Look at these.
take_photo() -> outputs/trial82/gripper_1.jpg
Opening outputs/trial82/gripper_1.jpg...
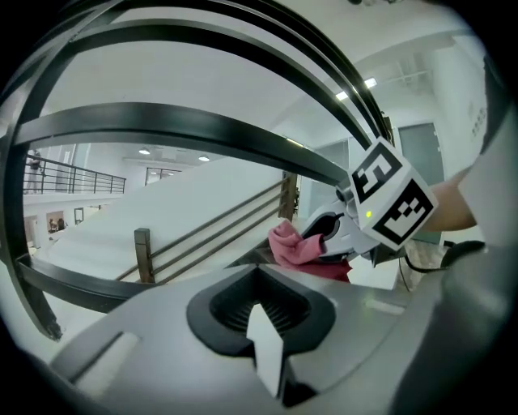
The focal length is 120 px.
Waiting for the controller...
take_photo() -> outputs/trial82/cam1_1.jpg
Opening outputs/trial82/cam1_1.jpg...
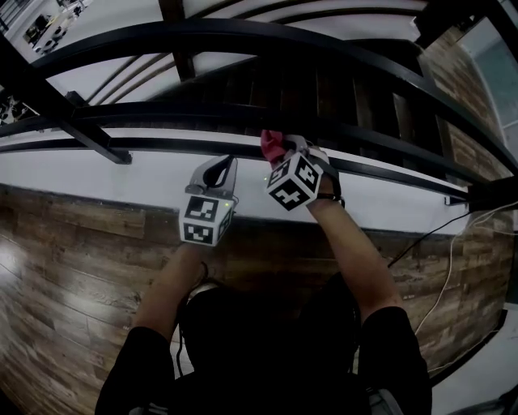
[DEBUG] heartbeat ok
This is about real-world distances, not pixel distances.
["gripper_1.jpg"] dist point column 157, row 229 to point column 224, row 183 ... 0.99 metres
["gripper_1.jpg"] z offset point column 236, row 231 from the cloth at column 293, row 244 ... 1.48 metres
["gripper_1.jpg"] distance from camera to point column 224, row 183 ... 1.51 metres
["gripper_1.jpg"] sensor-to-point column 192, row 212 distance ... 1.37 metres
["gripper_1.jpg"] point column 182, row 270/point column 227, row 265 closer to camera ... point column 182, row 270
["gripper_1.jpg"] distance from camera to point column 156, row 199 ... 1.15 metres
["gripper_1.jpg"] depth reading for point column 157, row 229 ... 1.19 metres
